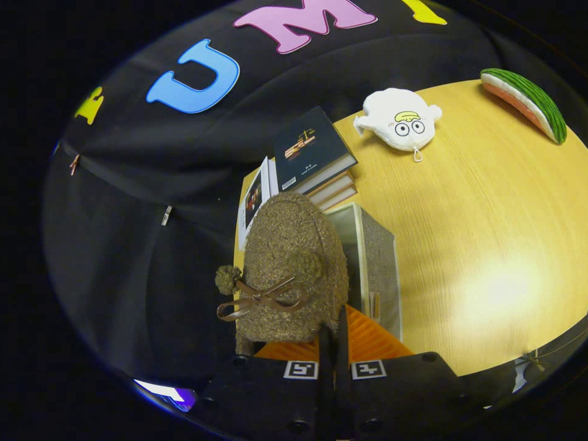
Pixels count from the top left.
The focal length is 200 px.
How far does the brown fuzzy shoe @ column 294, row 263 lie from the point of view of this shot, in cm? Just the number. 12
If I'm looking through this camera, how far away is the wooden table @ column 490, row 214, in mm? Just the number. 217
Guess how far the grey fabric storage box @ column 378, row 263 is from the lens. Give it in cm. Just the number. 22
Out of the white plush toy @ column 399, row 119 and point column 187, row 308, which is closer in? white plush toy @ column 399, row 119
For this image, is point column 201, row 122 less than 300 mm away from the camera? No.
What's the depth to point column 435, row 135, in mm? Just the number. 335
